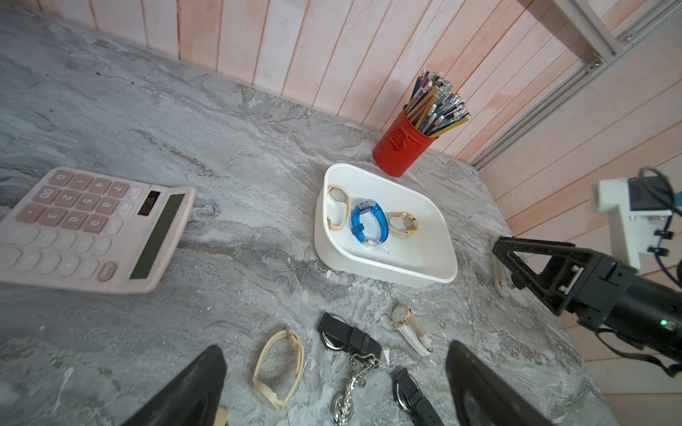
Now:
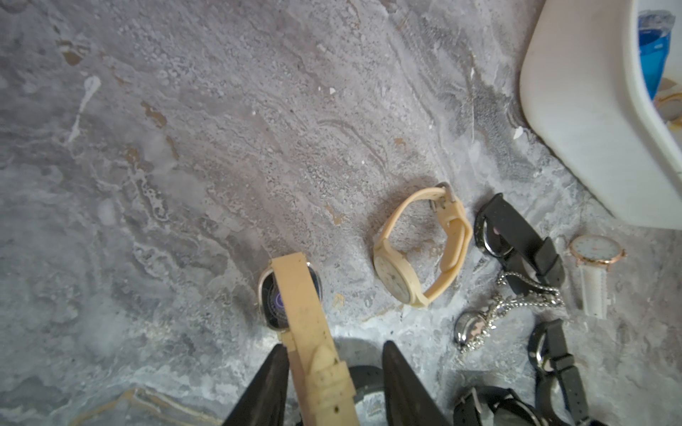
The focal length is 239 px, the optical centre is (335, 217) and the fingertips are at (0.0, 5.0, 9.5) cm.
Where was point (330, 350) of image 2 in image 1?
out of view
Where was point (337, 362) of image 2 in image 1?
out of view
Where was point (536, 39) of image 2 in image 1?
[315, 231]
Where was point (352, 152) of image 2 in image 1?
[227, 334]
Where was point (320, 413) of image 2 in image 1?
out of view
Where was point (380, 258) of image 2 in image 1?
[255, 390]
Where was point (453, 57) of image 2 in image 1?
[275, 258]
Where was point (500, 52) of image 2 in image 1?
[301, 242]
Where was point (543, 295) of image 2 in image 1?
[367, 361]
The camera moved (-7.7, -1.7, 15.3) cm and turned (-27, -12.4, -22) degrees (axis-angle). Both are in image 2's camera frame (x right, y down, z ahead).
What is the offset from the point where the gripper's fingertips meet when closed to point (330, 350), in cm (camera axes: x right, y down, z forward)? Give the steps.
Match in image 1: out of view, so can't triangulate
Depth ≈ 9.0 cm
Right of the camera ≈ -0.2 cm
Down from the camera ≈ 4.7 cm
Offset = (right, down, depth) − fingertips = (-0.2, 4.7, 9.0) − (0.0, 5.0, 9.5) = (-0.2, -0.3, -0.5) cm
Between the fingers? yes
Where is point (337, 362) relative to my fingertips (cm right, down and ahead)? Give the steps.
Match in image 1: out of view, so can't triangulate
Depth ≈ 8.9 cm
Right of the camera ≈ 0.1 cm
Down from the camera ≈ 5.0 cm
Offset = (right, down, depth) − fingertips = (0.1, 5.0, 8.9) − (0.0, 5.0, 9.5) = (0.1, 0.0, -0.6) cm
Between the fingers? yes
